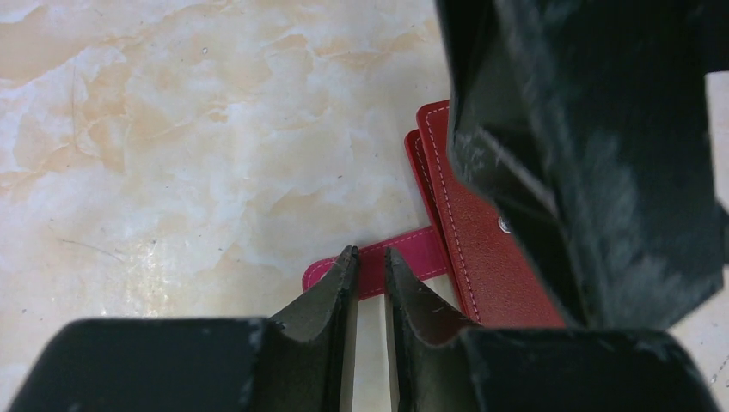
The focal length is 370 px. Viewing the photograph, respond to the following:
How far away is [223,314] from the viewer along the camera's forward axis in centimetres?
14.6

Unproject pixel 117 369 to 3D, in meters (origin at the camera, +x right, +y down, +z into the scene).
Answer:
(-0.021, 0.014, 0.031)

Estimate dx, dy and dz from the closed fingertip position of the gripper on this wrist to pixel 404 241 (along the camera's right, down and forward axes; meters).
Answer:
(0.014, -0.004, 0.007)

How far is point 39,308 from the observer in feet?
0.45

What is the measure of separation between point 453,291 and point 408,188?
0.05 metres

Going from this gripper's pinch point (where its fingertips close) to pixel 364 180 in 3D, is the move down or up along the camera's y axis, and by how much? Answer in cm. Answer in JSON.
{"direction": "up", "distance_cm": 3.0}

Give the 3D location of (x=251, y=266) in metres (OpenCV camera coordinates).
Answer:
(-0.048, 0.024, 0.149)

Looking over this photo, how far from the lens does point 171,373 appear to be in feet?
0.10

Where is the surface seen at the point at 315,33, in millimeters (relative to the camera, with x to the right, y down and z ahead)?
(-24, -76, 162)

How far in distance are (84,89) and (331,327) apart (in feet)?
0.49

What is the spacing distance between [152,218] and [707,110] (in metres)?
0.16

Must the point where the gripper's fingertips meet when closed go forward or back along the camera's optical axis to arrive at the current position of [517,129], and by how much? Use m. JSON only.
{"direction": "back", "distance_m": 0.077}

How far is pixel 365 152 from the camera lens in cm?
16.0

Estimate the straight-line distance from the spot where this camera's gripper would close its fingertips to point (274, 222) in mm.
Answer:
41

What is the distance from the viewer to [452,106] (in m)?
0.09

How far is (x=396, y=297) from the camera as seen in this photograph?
0.10 m

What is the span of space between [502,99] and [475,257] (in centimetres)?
8.1

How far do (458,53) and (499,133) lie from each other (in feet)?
0.06

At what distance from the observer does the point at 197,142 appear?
5.95 inches

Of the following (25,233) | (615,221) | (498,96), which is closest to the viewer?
(615,221)

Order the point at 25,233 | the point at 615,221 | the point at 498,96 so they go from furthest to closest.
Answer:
the point at 25,233 > the point at 498,96 > the point at 615,221

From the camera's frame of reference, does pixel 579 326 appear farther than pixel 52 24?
No

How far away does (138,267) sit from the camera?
0.14 metres

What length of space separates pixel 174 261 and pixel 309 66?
0.10 m

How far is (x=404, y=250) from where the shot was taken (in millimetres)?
155

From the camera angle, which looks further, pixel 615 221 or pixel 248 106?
pixel 248 106
